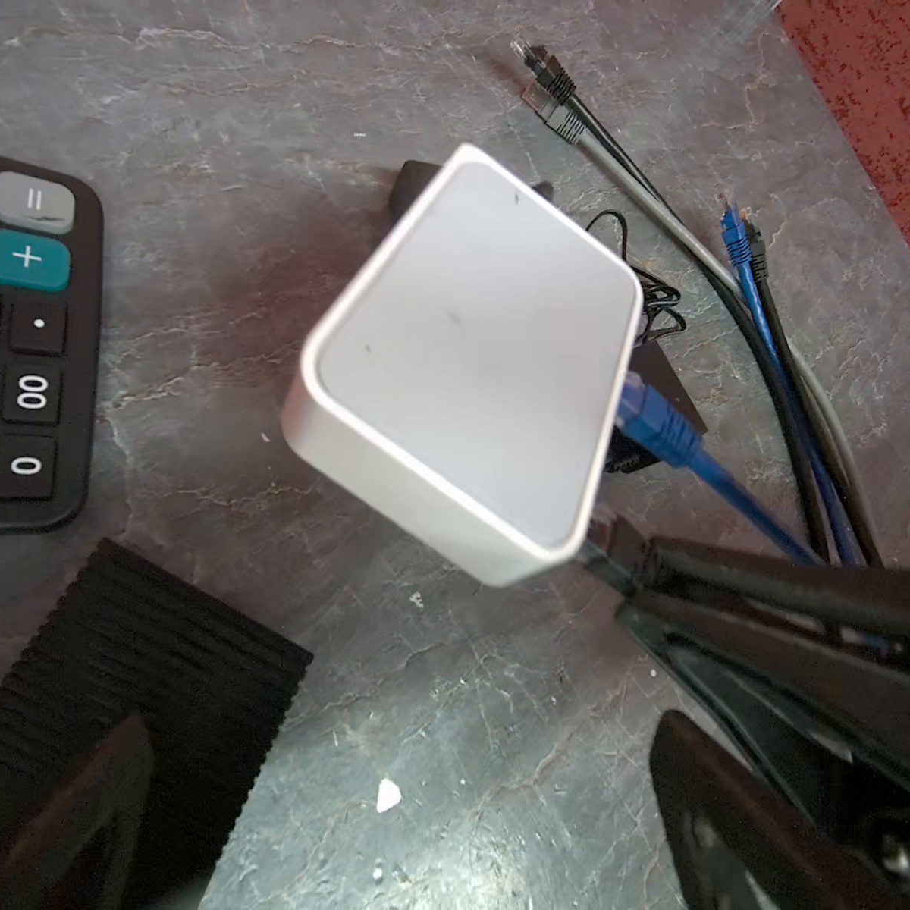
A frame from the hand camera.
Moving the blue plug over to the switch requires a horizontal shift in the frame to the left.
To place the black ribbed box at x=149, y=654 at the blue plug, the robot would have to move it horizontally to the right in the image.
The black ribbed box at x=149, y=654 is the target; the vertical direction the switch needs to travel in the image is down.
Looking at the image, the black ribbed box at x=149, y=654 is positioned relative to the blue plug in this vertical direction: down.
